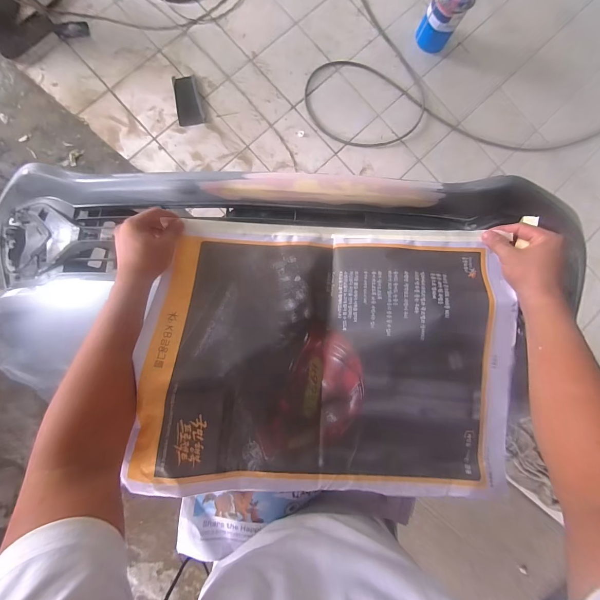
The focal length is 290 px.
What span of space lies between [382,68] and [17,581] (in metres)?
2.036

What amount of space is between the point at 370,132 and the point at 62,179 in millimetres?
1407

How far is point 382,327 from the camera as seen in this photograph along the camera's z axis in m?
0.451

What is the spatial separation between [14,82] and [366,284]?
2.047 metres

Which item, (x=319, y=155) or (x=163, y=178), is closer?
(x=163, y=178)

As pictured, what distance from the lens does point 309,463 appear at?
0.419 meters

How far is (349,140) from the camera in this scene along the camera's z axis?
4.835ft

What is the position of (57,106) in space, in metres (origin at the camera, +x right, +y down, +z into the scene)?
(-1.166, -0.931, 1.412)

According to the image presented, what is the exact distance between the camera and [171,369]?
0.376 meters

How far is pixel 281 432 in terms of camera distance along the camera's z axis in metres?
0.418

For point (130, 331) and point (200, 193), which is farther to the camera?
point (200, 193)

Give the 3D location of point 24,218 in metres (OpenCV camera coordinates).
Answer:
(-0.615, -0.183, 0.656)

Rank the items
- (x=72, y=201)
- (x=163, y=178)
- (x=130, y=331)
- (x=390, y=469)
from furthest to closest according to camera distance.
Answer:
(x=72, y=201)
(x=163, y=178)
(x=390, y=469)
(x=130, y=331)

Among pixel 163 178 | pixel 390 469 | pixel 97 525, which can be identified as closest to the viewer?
pixel 97 525

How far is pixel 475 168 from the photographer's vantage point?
1.518 m

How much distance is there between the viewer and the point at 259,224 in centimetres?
50.2

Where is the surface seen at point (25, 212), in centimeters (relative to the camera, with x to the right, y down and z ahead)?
(-60.3, -19.1, 64.5)

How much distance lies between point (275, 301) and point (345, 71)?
161.0cm

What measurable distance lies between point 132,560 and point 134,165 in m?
1.836

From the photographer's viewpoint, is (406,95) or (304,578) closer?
(304,578)

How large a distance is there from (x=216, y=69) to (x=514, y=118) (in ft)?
5.287

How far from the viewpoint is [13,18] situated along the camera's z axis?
4.391 ft

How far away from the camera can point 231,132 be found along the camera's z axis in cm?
145.6
